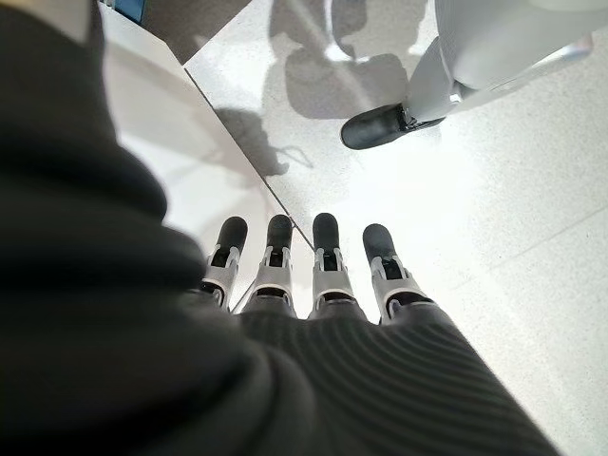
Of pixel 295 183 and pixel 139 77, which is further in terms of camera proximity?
pixel 295 183

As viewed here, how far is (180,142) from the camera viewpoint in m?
0.32

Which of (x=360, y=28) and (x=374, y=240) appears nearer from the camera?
(x=374, y=240)

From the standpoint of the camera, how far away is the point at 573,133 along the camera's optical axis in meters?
0.45

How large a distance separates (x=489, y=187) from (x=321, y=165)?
292 mm

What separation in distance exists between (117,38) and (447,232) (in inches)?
22.69

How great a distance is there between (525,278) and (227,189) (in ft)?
1.78

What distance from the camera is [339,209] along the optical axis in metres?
0.54

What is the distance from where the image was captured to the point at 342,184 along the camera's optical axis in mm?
532

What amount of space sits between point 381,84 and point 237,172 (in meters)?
0.30

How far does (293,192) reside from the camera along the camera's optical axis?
0.55 meters

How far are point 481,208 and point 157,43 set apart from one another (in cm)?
60.4

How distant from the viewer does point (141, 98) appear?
303mm

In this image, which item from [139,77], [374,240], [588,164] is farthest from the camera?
[588,164]

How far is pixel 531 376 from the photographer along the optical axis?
519 millimetres

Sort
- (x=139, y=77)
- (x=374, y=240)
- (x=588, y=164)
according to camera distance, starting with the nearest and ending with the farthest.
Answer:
(x=374, y=240)
(x=139, y=77)
(x=588, y=164)

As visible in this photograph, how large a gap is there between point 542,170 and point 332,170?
0.35 m

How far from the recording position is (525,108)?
1.494 feet

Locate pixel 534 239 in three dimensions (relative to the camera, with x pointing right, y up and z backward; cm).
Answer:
(44.3, -1.7, -48.9)

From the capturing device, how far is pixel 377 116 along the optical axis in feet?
1.54

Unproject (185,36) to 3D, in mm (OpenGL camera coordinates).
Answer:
(-177, 362, -526)

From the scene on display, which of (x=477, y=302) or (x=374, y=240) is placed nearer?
(x=374, y=240)

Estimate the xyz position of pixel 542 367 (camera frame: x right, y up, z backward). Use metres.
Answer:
(0.487, -0.255, -0.514)
